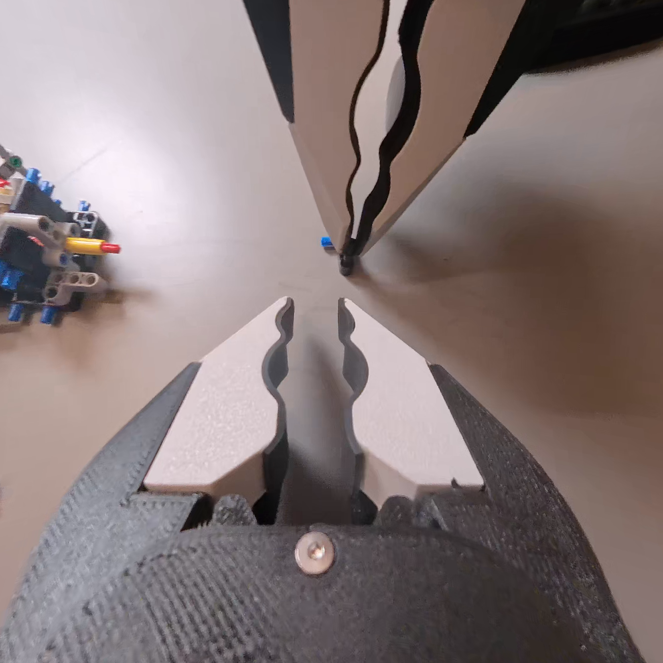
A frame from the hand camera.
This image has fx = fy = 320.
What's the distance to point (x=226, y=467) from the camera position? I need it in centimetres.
About 6.5 cm.
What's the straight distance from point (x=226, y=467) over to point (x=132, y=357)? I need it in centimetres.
It comes to 12.1 cm.
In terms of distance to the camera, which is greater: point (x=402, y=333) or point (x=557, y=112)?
Point (x=557, y=112) is further.
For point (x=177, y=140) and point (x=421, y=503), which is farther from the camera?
It would be point (x=177, y=140).
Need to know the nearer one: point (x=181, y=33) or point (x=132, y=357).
Point (x=132, y=357) is closer to the camera.
